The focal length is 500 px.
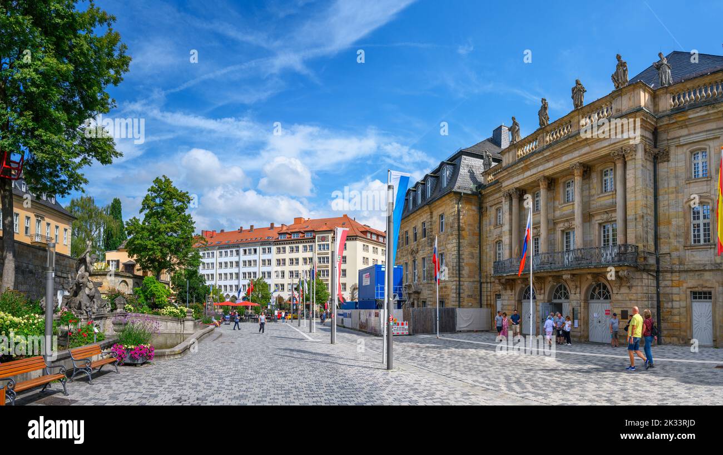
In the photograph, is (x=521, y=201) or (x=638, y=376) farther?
(x=521, y=201)

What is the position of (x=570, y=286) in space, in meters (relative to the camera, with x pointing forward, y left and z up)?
(27.98, -11.71, -3.28)

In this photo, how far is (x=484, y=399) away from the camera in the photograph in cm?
1043

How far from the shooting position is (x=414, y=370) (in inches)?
606

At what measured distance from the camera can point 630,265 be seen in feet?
78.9

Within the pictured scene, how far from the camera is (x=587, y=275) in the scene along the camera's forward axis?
27125 millimetres

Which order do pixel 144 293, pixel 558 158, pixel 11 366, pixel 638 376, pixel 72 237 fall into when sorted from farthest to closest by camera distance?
1. pixel 72 237
2. pixel 144 293
3. pixel 558 158
4. pixel 638 376
5. pixel 11 366

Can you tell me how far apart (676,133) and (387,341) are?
19.2 metres

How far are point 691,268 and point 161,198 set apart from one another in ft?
137

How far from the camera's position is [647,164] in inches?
990

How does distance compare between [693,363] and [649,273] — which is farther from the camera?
[649,273]

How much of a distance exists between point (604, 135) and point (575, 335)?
10977 mm

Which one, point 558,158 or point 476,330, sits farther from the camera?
point 476,330

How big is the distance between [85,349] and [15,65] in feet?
39.0

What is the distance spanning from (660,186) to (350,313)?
87.6 feet

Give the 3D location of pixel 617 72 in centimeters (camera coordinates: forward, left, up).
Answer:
(2608, -1335, 808)

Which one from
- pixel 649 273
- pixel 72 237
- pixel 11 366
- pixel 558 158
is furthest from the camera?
pixel 72 237

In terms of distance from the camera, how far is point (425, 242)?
1855 inches

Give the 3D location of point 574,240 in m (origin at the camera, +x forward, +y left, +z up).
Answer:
(29.81, -12.68, -0.78)

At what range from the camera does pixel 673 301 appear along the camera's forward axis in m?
24.1

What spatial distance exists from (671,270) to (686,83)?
9.18m

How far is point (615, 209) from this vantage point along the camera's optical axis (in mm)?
26828
